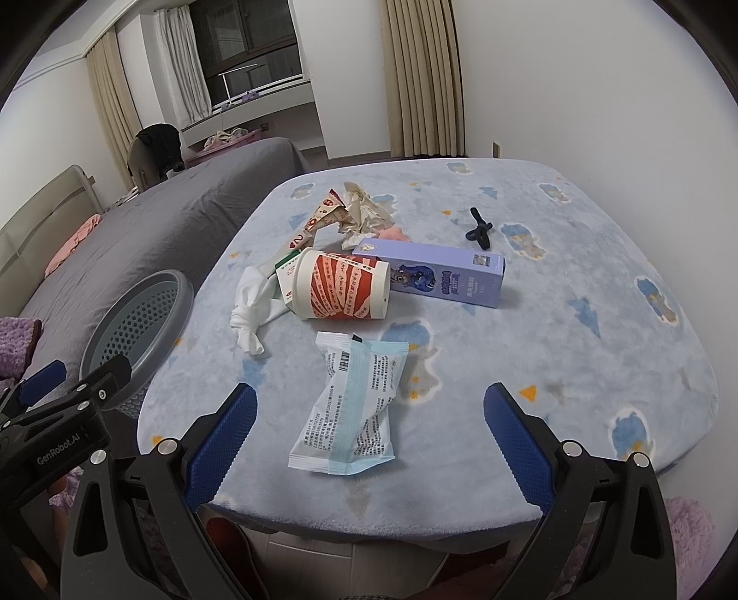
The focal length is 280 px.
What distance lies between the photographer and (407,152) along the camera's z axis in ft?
5.953

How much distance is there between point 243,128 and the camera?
2085 mm

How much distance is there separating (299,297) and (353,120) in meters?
2.097

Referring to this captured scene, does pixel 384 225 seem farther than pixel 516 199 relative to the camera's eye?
No

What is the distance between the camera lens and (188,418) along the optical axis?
225 mm

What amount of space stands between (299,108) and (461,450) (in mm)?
2896

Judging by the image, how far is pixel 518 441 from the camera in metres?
0.079

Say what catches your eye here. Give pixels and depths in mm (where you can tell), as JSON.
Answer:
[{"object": "red-and-white paper cup", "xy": [344, 291], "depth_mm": 244}, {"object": "white-and-blue packet", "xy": [353, 406], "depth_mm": 187}, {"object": "card wrapper", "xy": [318, 222], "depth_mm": 334}, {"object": "black hair tie", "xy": [480, 229]}, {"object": "knotted white cloth", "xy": [252, 309], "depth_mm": 282}, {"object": "purple box", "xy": [438, 277], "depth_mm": 268}]

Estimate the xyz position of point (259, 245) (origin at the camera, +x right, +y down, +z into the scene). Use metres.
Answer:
(-0.179, -0.113, 0.424)

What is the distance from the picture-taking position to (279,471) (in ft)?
0.616

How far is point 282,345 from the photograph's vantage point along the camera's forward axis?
10.79 inches

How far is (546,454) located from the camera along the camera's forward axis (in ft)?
0.213

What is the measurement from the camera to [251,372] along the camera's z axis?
10.09 inches

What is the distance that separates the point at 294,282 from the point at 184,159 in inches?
113.52

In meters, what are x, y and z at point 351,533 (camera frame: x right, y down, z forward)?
(-0.013, 0.151, 0.154)

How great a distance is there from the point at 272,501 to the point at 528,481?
183mm

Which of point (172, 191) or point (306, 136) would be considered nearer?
point (172, 191)

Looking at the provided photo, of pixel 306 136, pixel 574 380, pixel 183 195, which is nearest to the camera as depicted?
pixel 574 380
